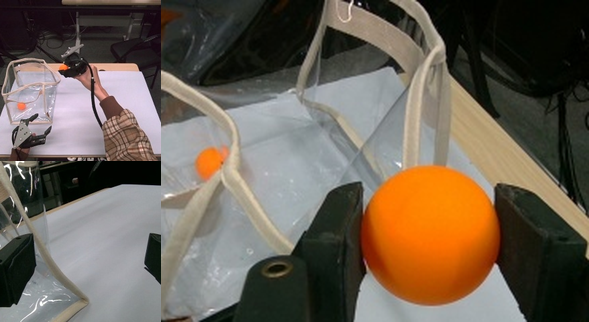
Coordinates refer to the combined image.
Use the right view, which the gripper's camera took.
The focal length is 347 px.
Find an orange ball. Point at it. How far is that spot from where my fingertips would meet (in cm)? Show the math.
Where the fingertips would meet: at (427, 211), depth ≈ 11.2 cm
Orange ball: at (430, 233), depth ≈ 8.2 cm
Forward = object depth - fingertip depth = 8.2 - 11.2 = -3.0 cm
Right of the fingertips ≈ -0.2 cm
Down from the fingertips ≈ 0.4 cm
Total distance = sqrt(forward^2 + right^2 + down^2) = sqrt((-3.0)^2 + (-0.2)^2 + 0.4^2) = 3.0 cm
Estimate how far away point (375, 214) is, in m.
0.09
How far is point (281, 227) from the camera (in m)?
0.35
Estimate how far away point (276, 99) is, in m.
0.43
